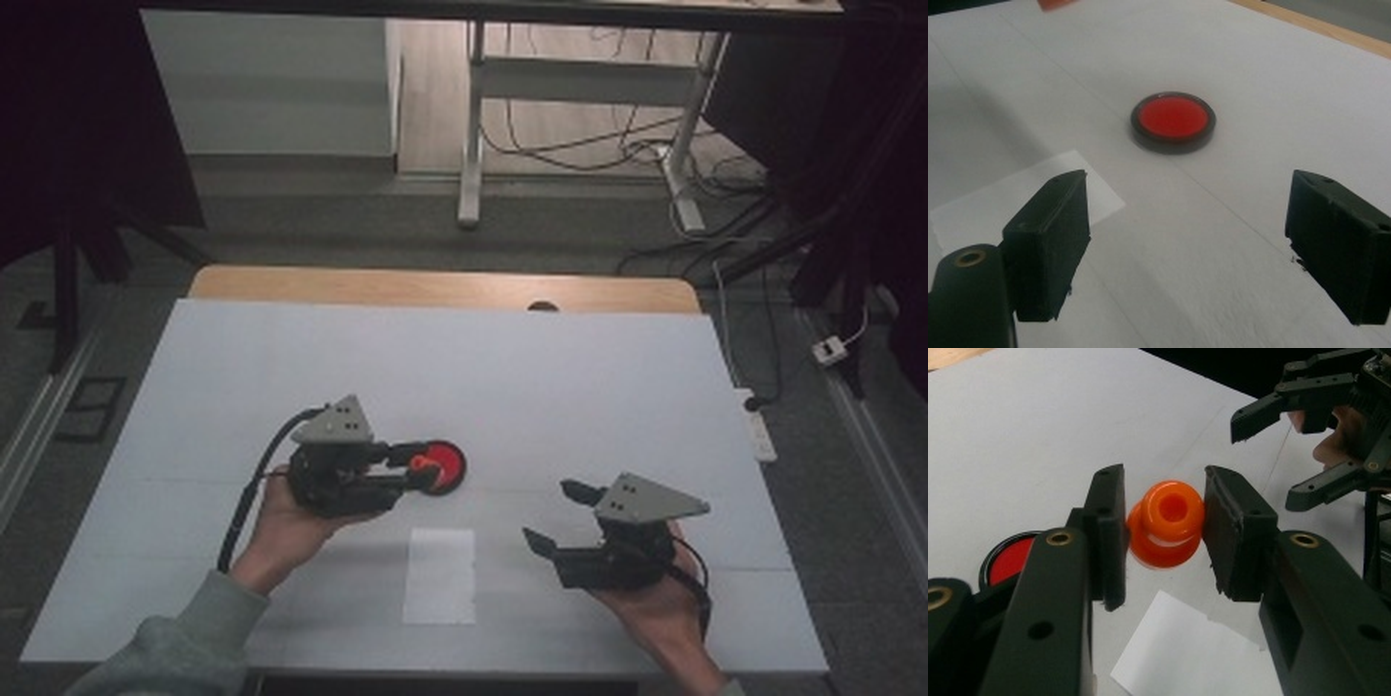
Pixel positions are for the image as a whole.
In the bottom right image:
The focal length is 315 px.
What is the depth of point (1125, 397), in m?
0.40
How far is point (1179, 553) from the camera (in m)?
0.11
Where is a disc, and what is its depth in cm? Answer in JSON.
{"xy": [1009, 561], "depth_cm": 21.2}
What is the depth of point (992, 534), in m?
0.24
